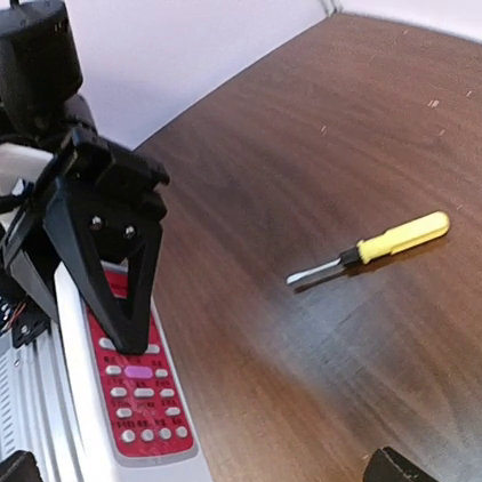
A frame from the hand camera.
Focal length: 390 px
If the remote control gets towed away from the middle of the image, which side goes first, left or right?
left

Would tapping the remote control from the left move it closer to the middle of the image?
yes

